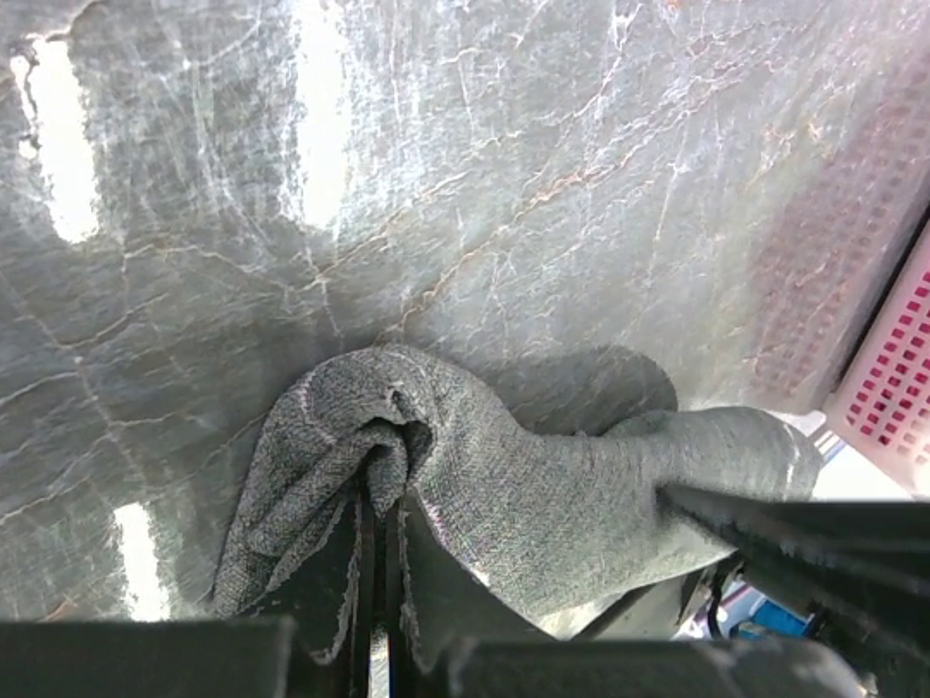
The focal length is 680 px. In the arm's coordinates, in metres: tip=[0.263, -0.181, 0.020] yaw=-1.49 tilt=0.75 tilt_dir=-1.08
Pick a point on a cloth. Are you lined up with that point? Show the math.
Cloth: pixel (555, 517)
Spot straight below the gripper: (339, 467)
Gap right in the image ≈ 0.046 m
Gap up in the image ≈ -0.023 m
Image right, in the arm's axes = (cos(yaw), sin(yaw)) = (cos(-1.49), sin(-1.49)) = (0.081, -0.997)
Image up, in the arm's axes = (-sin(yaw), cos(yaw)) = (0.997, 0.081)
Move = gap right × image right + gap up × image up = 0.046 × (0.081, -0.997) + (-0.023) × (0.997, 0.081) = (-0.019, -0.048) m
Target = tip + move = (0.263, -0.181) + (-0.019, -0.048) = (0.244, -0.229) m
Length of the move = √((-0.019)² + (-0.048)²) = 0.052 m
Lined up (within 0.02 m)? 0.052 ≥ 0.02, so no
